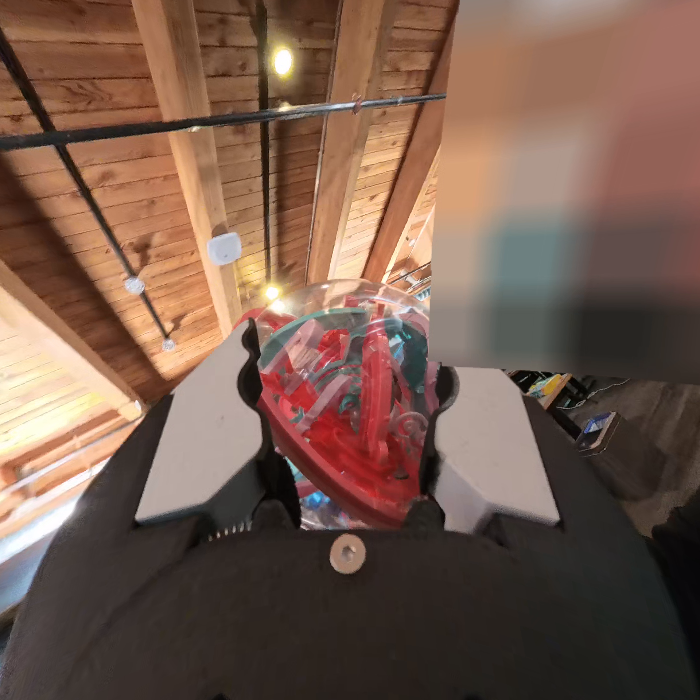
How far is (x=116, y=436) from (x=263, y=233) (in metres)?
2.98

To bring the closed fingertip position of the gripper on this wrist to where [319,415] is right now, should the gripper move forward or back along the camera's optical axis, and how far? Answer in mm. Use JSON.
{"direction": "back", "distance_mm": 20}

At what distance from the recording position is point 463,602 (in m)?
0.04

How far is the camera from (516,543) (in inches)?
2.12

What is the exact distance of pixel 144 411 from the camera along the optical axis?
324.3 centimetres

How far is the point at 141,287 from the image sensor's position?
7.372ft

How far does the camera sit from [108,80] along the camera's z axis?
150.1 centimetres

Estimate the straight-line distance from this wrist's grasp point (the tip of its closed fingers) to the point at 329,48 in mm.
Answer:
2824

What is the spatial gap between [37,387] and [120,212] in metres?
1.80

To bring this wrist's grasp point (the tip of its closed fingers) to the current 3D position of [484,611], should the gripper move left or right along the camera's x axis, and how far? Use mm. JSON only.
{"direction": "right", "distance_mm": 20}

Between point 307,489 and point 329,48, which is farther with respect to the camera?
point 329,48

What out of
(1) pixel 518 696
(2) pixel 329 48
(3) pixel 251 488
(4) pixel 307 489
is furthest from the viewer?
(2) pixel 329 48

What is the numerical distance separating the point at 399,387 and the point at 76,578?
0.12 metres

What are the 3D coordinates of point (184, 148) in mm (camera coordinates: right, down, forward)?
(-971, -1181, 1721)

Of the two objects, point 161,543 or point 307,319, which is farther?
point 307,319

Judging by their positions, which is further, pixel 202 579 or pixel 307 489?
pixel 307 489

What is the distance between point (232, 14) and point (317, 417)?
246.4 cm

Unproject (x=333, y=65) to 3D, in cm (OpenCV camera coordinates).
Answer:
(-11.8, -206.4, 213.3)

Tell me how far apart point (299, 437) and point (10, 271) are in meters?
2.69

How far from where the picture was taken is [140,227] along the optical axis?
2.13 m

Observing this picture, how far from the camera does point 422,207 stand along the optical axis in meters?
4.55

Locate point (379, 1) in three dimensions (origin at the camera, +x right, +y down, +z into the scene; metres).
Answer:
(0.172, -2.048, 1.725)

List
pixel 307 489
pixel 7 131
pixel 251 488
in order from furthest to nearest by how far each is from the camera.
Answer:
pixel 7 131 → pixel 307 489 → pixel 251 488

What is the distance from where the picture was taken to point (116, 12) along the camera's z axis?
1.36m

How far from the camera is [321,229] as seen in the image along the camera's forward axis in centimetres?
320.0

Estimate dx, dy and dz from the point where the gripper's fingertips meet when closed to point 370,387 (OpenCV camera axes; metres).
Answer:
(0.009, 0.033, -0.015)

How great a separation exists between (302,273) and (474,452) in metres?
3.97
